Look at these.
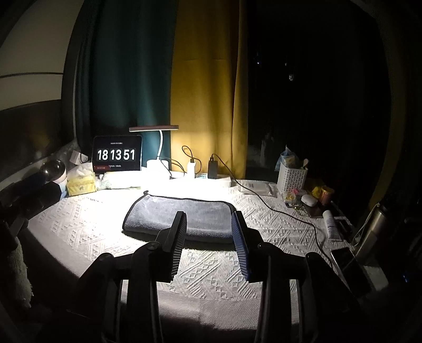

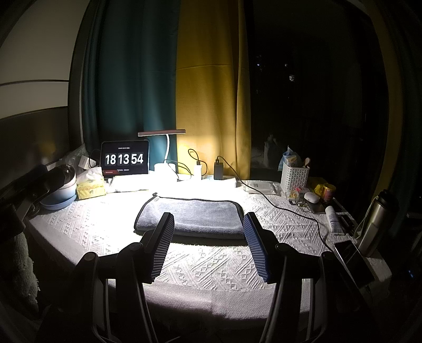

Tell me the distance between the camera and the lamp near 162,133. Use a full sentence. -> The depth of the lamp near 162,133 is 19.2 inches.
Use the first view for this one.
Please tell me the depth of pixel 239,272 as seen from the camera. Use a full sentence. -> The camera is separated from pixel 239,272 by 11.2 inches.
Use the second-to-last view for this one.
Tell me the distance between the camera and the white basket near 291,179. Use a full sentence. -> The white basket near 291,179 lies at roughly 22.6 inches from the camera.
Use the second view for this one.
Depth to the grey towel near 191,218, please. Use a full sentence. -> Measured from the camera, the grey towel near 191,218 is 18.0 inches away.
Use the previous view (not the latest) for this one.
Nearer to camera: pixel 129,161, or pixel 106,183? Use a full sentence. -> Comparing pixel 129,161 and pixel 106,183, the smaller distance from the camera belongs to pixel 106,183.
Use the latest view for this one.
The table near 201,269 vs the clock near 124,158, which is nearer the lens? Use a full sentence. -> Between the table near 201,269 and the clock near 124,158, the one more in the foreground is the table.
